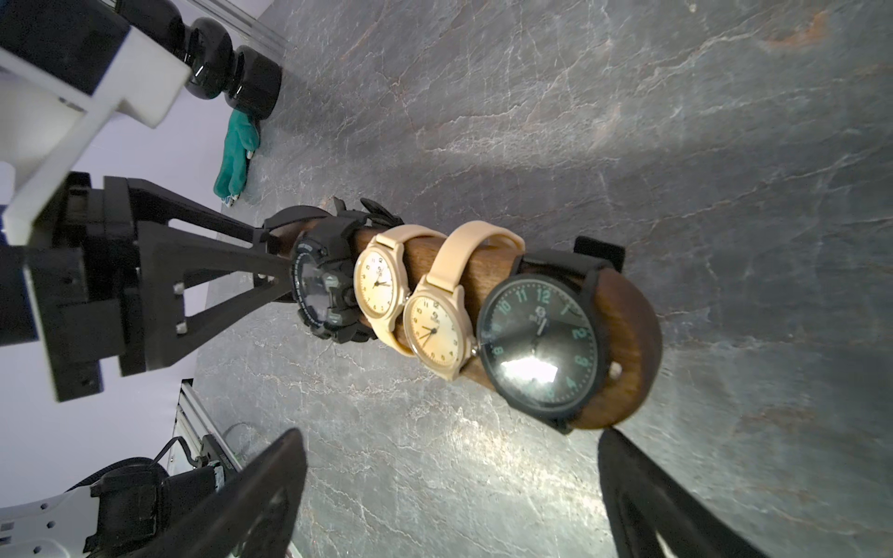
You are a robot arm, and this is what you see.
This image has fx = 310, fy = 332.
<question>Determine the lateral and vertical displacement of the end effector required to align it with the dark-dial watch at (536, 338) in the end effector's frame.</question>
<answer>The alignment correction needed for the dark-dial watch at (536, 338) in gripper coordinates is 2.6 centimetres to the right and 2.9 centimetres up.</answer>
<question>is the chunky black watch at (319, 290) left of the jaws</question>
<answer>Yes.</answer>
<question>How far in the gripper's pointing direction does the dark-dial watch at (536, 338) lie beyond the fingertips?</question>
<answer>The axial distance from the jaws to the dark-dial watch at (536, 338) is 1.3 centimetres.</answer>
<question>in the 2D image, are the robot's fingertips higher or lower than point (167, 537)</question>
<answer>The robot's fingertips are higher in the 2D image.</answer>
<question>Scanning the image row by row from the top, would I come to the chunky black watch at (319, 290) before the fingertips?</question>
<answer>Yes.</answer>
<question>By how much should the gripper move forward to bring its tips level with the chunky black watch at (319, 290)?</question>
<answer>The remaining forward travel before the fingers are even with the chunky black watch at (319, 290) is 7.7 centimetres.</answer>
